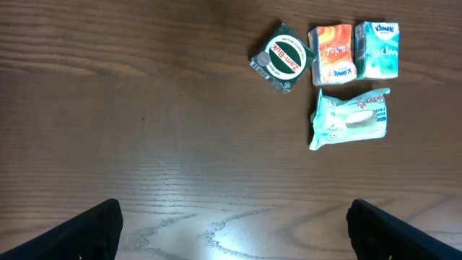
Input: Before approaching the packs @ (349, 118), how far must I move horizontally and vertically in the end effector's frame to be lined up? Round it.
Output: 15 cm to the right; 5 cm down
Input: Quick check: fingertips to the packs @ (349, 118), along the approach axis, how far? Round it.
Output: roughly 21 cm
